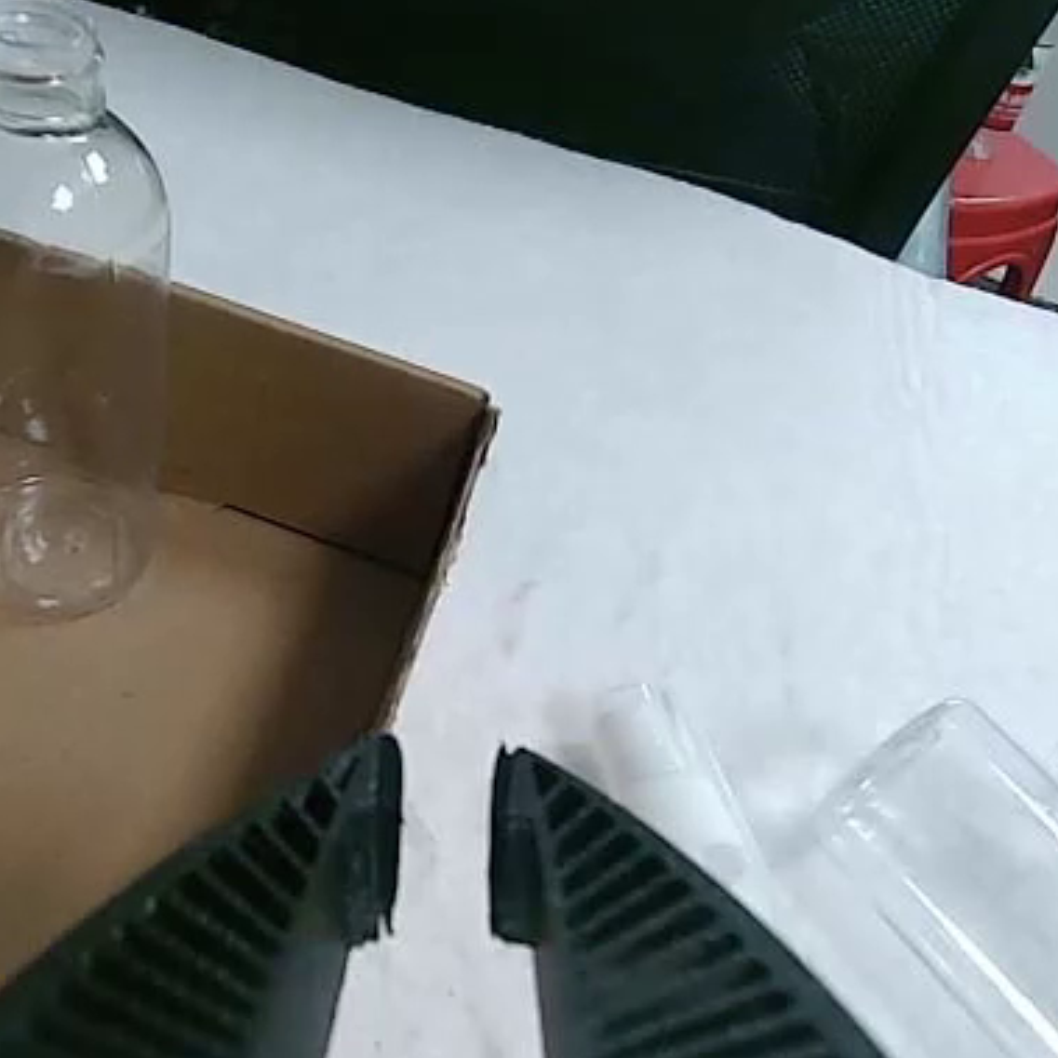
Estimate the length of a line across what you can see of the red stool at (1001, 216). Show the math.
Physical span: about 16.3 cm
Edge pixels: (987, 271), (1022, 139)
Span in pixels = sqrt((1022 - 987)^2 + (271 - 139)^2) = 137 px
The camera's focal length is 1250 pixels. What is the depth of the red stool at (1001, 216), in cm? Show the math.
Distance = focal length * physical span / span in pixels = 1250 * 16.3 / 137 = 148.7 cm
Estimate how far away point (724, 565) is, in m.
0.318
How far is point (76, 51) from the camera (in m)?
0.201
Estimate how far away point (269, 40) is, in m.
0.601
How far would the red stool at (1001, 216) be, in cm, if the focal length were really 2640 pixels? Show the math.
Distance = focal length * physical span / span in pixels = 2640 * 16.3 / 137 = 314.1 cm
